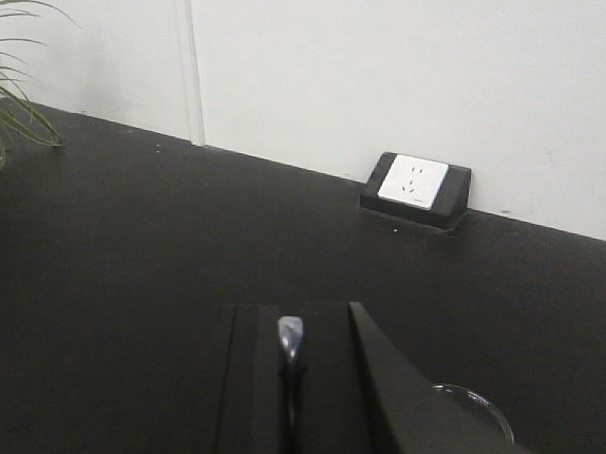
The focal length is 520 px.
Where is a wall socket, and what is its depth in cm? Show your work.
Location: (412, 183)
Endpoints: (386, 174), (440, 188)
Size in pixels = sqrt((440 - 386)^2 + (188 - 174)^2) = 56 px
True size ≈ 8.5 cm
Distance from the camera = focal length * true size / size in pixels = 520 * 8.5 / 56 = 78.9 cm
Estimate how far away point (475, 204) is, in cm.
82.8
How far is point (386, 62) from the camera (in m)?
0.815
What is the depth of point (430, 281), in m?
0.658
